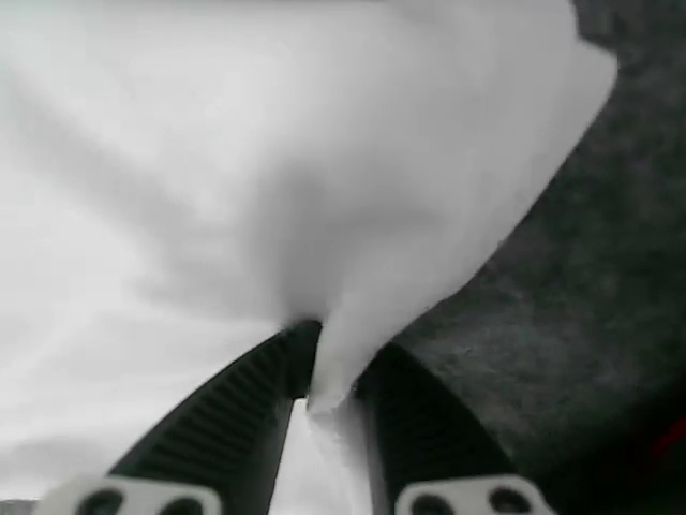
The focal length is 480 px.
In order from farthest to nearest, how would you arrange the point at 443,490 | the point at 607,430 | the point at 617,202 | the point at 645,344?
1. the point at 607,430
2. the point at 645,344
3. the point at 617,202
4. the point at 443,490

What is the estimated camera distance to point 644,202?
0.305 feet

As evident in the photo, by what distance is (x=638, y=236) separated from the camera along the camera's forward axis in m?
0.098

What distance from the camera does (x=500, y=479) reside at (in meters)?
0.076

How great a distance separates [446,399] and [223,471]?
0.045 metres

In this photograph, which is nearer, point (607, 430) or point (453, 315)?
point (453, 315)

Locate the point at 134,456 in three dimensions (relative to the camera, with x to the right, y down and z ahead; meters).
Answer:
(-0.037, 0.033, 0.081)

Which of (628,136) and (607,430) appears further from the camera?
(607,430)

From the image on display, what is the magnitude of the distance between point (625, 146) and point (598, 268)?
0.090 feet

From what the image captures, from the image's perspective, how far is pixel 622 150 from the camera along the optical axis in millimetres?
88

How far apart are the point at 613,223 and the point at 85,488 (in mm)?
102

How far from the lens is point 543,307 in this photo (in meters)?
0.110

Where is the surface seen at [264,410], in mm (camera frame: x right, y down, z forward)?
(-18, 31, 97)

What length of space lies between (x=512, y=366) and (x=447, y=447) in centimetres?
4.1

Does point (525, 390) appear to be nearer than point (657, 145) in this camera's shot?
No

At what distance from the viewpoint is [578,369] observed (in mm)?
121

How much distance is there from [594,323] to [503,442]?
51mm

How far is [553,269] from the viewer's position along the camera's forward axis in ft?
0.340

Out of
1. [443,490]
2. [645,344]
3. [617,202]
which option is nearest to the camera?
[443,490]

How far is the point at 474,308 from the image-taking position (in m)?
0.111

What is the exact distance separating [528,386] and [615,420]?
0.095 feet

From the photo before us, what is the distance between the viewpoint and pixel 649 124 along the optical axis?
84 millimetres

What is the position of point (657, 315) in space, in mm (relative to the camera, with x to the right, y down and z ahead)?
(69, 13, 110)
